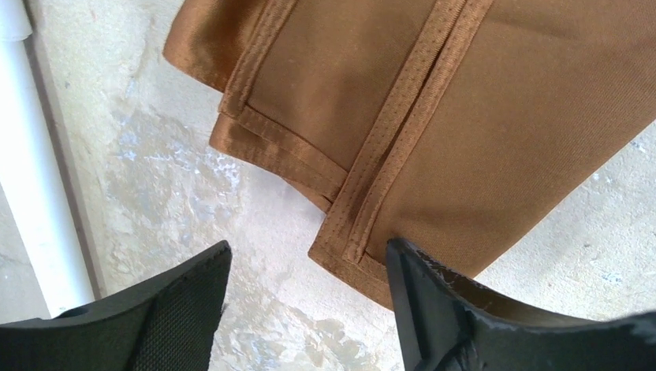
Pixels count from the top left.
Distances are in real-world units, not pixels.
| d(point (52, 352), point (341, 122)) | 11.5 cm |
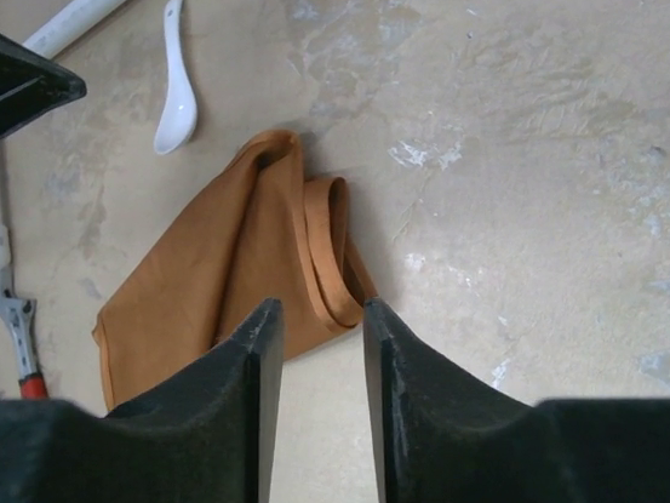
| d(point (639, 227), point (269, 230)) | 20.5 cm |
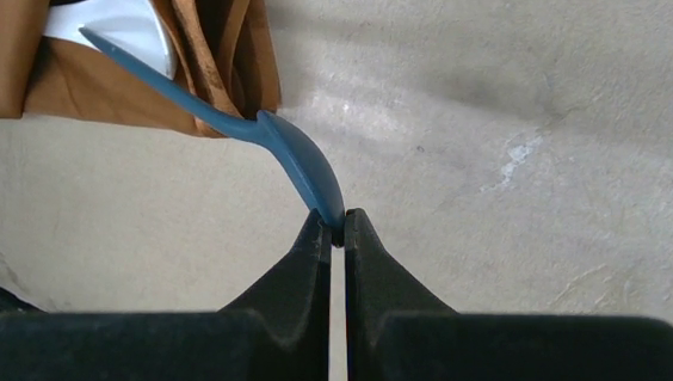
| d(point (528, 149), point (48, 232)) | 30.5 cm |
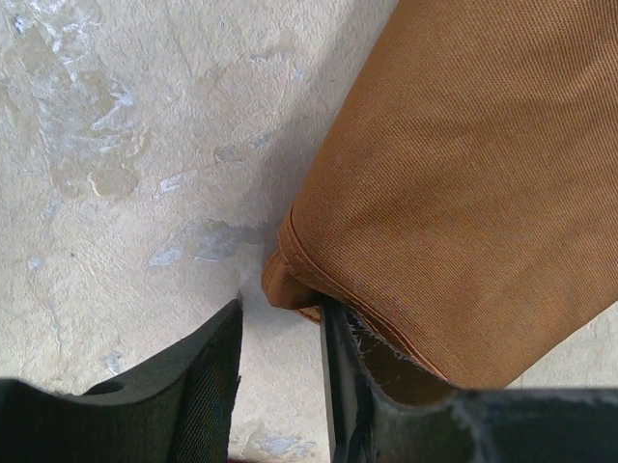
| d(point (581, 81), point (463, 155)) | 2.9 cm |
